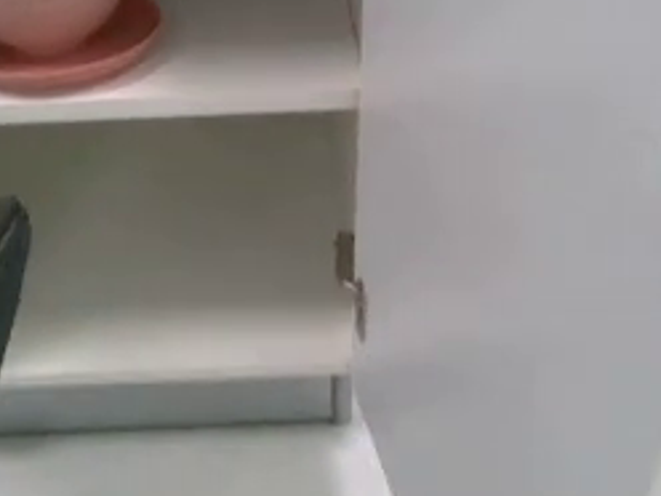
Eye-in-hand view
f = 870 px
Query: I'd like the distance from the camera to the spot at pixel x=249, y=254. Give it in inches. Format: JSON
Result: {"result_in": 34.8}
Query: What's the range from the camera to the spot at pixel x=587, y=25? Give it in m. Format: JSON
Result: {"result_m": 0.310}
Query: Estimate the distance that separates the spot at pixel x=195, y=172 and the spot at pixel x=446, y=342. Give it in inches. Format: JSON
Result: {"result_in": 19.7}
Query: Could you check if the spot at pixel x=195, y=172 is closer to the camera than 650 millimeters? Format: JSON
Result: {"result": false}
